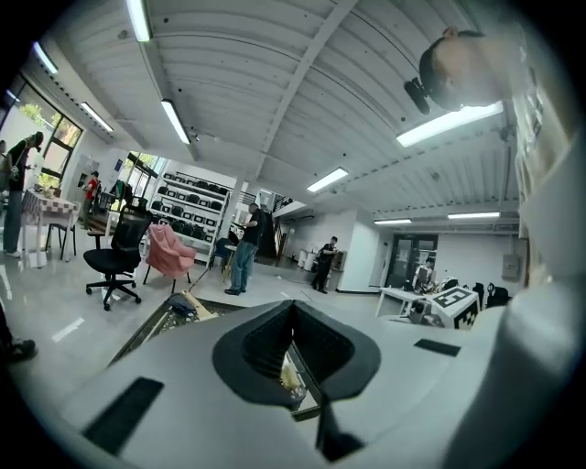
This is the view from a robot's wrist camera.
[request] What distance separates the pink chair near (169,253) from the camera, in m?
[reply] 1.44 m
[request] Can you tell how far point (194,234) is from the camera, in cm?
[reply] 312 cm
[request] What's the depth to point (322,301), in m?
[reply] 3.02 m
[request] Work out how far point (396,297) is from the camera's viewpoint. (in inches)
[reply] 68 in
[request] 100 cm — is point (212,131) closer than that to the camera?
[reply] Nope
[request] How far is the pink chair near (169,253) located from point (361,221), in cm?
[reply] 496 cm
